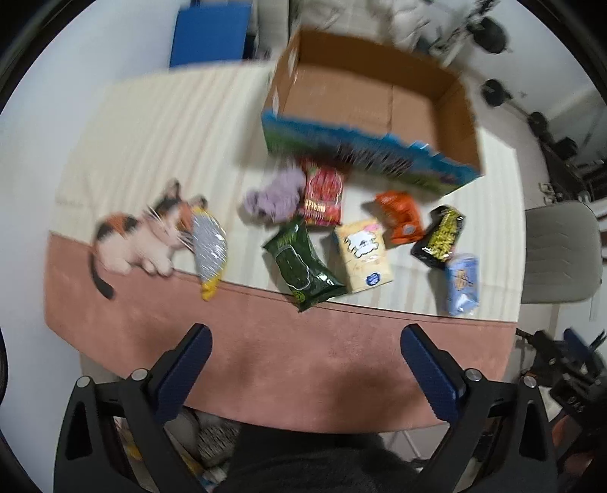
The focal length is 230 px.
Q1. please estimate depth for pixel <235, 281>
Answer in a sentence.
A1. Pixel <235, 281> is at a depth of 34.7 cm.

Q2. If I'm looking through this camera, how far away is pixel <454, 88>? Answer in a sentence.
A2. The scene depth at pixel <454, 88> is 28.5 cm.

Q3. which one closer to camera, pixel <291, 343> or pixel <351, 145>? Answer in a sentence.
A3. From the camera's viewpoint, the closer of pixel <291, 343> and pixel <351, 145> is pixel <351, 145>.

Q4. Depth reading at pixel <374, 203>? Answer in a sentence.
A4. The depth of pixel <374, 203> is 36.6 cm.

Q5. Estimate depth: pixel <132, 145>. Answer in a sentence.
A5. Seen from the camera, pixel <132, 145> lies at a depth of 35.6 cm.

